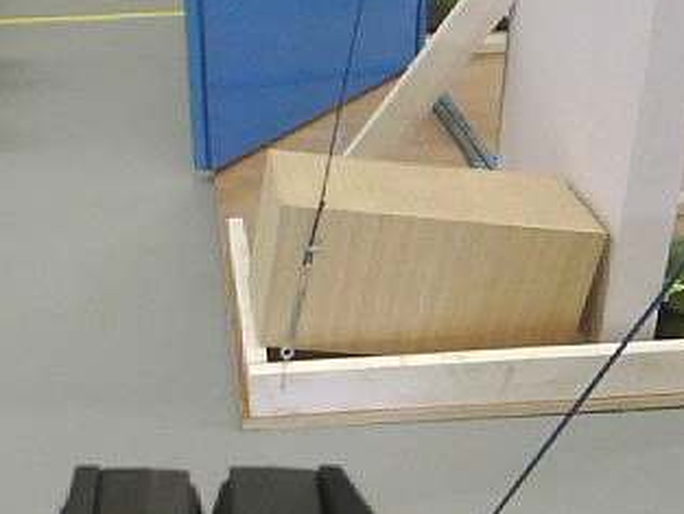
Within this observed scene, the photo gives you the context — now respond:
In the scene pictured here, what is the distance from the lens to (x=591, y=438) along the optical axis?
1615mm

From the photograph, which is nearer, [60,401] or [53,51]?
[60,401]

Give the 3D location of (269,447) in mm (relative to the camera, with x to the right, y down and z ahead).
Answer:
(-106, 278, 1575)

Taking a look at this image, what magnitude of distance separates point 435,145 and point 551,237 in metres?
1.00

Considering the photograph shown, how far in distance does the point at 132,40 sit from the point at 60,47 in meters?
0.23

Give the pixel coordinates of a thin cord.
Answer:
(350,33)

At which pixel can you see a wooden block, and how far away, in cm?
[427,263], 161.2 cm

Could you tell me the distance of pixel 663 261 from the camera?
1.65m

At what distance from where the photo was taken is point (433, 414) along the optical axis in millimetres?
1644

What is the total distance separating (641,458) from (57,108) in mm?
1872

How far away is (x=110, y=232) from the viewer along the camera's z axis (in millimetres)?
2193

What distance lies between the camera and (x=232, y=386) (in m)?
1.72

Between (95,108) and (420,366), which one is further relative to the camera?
(95,108)

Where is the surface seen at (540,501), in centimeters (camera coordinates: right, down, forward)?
(26.0, 32.6, 148.9)

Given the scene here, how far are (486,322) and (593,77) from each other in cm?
39.8

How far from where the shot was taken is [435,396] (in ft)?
5.36

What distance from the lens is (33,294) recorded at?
1.97 m

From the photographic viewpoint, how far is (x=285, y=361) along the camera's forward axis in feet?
5.26
